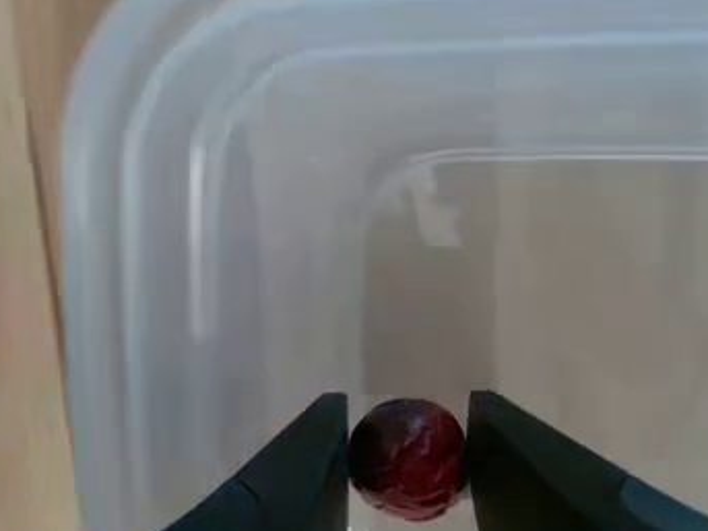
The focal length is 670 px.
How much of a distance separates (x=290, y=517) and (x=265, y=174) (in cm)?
6.6

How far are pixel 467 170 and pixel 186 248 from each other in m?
0.051

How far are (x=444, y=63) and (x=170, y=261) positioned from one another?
0.059 metres

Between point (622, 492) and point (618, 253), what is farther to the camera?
point (618, 253)

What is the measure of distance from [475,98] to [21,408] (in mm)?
105

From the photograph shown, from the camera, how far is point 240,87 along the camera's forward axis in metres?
0.115

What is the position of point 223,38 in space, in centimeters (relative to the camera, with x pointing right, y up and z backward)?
(-2.2, 3.8, -11.4)

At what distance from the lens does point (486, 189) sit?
0.110 meters

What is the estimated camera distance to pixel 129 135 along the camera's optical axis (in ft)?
0.392

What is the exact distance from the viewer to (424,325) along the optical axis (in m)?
0.115

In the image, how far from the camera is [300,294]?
0.118 m

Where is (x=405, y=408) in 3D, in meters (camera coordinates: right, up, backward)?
(0.008, -0.022, -0.100)

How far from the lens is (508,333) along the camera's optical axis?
0.113 m

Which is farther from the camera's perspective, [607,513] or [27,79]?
[27,79]

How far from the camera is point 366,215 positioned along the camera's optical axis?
0.374ft

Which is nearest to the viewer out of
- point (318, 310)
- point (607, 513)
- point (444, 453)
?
point (607, 513)

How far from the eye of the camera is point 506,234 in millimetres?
111
